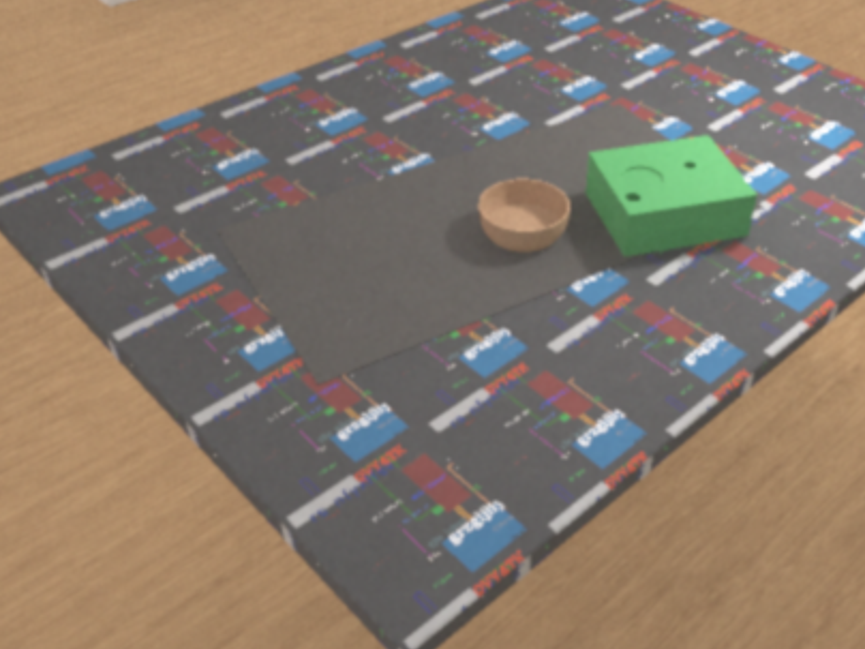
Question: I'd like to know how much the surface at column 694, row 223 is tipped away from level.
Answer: 90 deg

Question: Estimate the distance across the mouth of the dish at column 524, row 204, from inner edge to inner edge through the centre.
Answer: 4.0 inches

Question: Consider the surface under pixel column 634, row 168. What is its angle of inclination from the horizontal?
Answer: 5 deg

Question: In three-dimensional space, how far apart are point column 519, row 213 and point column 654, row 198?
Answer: 6.6 inches

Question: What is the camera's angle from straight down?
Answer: 48 deg

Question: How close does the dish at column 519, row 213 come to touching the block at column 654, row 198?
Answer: 1.8 inches

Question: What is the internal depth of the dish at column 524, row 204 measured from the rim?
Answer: 1.2 inches

